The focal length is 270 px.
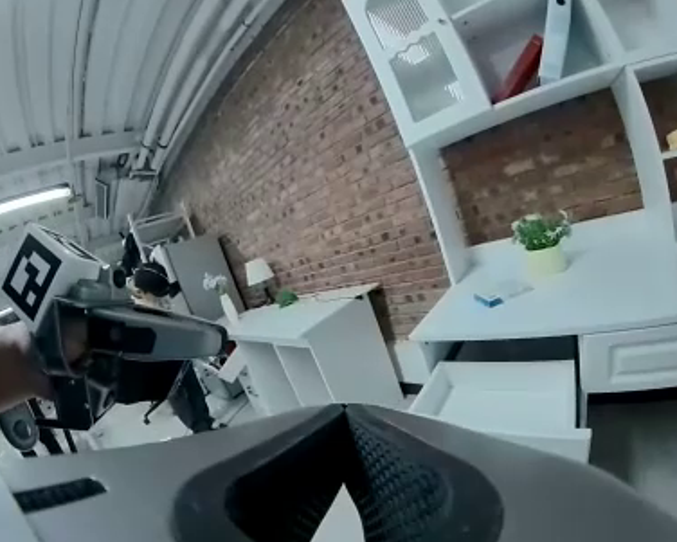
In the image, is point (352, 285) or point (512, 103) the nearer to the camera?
point (512, 103)

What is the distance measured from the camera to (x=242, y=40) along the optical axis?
1.540 meters

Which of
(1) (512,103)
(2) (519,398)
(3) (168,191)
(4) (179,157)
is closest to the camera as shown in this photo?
(2) (519,398)

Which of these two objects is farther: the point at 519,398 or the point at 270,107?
the point at 270,107

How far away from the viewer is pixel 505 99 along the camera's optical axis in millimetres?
665

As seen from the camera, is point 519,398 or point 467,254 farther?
point 467,254

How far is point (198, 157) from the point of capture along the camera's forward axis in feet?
8.028

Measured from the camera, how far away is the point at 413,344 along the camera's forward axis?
146.2 centimetres

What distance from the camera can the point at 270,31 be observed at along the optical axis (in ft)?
4.681

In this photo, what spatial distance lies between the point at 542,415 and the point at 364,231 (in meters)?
1.186

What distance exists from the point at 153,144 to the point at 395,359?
2.938 meters

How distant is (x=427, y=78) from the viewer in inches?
28.81

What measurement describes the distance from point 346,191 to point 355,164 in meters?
0.159

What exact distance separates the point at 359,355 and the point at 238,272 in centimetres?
169.2

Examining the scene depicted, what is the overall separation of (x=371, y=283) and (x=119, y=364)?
1.420m

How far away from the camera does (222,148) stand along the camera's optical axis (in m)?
2.128

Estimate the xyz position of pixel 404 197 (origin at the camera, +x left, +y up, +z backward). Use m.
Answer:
(-0.314, 0.357, -1.267)

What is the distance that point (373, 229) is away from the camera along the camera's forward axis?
56.77 inches

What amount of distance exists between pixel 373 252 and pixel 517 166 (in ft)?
2.724

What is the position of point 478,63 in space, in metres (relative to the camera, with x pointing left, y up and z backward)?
(-0.500, 0.758, -0.786)

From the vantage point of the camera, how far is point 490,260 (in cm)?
99.9

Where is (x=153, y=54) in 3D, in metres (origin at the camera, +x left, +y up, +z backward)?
(1.491, 1.728, -1.615)

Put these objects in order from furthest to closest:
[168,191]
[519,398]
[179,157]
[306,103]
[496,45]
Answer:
[168,191] → [179,157] → [306,103] → [496,45] → [519,398]
